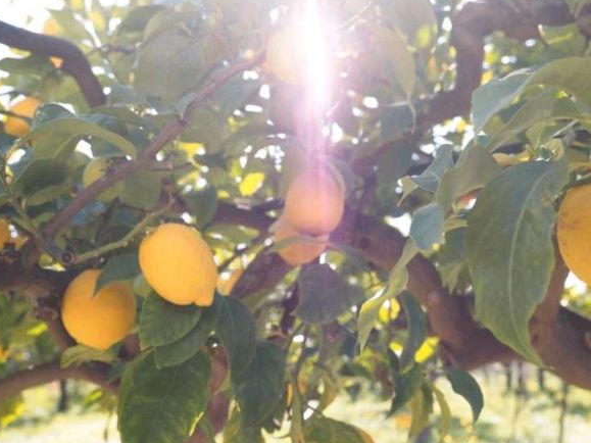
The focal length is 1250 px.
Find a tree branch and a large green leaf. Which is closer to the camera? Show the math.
Tree branch: pixel (145, 153), depth ≈ 99.8 cm
Large green leaf: pixel (513, 248), depth ≈ 68.7 cm
Comparison: 68.7 < 99.8
Answer: large green leaf
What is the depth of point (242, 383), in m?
1.05
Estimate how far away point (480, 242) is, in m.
0.70
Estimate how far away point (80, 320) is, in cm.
110.4
